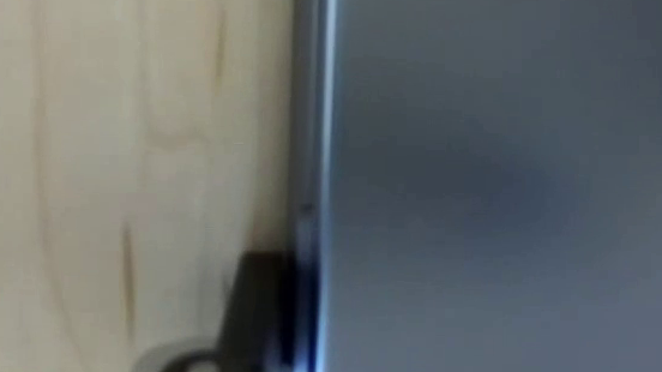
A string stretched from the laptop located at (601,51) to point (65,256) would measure 110 mm.
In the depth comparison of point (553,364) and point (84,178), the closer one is point (84,178).
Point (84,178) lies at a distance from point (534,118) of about 87 mm.
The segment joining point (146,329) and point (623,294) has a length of 111 mm.
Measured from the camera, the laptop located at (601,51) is 176 mm away.
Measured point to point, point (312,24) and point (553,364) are 99 mm apart.
